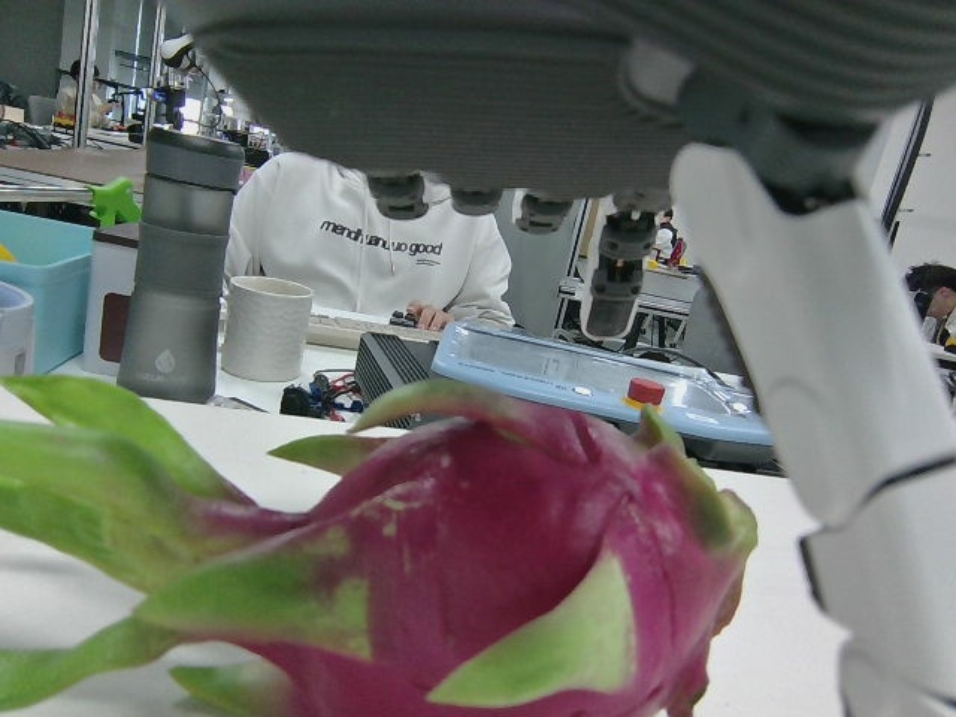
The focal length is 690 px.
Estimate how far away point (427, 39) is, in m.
0.08
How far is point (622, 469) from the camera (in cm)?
14.7
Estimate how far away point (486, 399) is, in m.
0.16
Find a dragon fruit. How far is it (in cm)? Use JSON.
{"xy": [513, 559], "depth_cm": 13.6}
